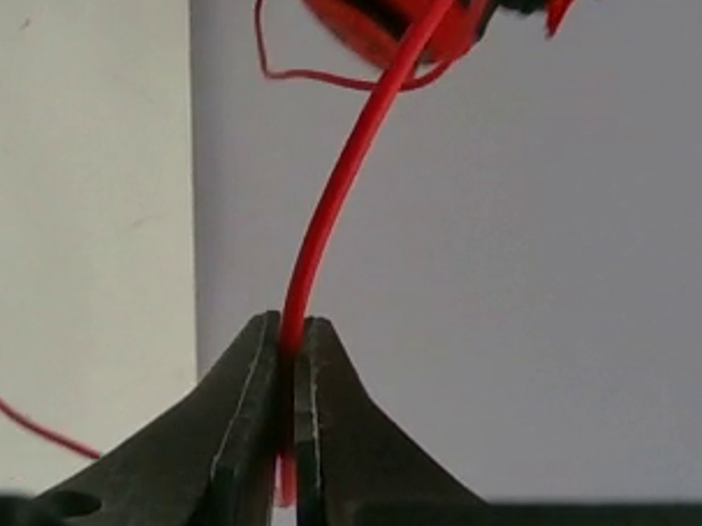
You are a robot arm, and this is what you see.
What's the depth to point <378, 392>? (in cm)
69

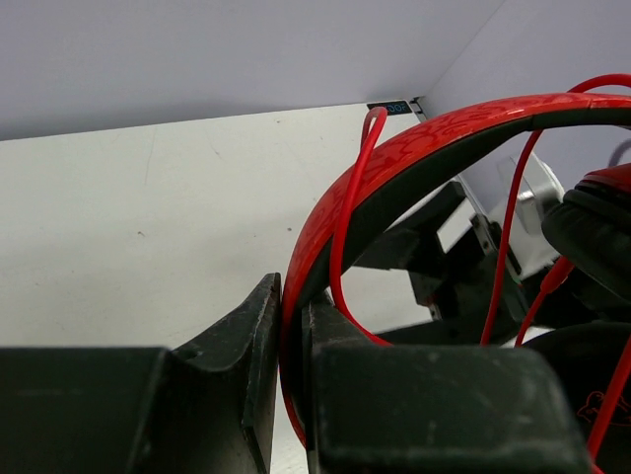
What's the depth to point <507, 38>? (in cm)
68

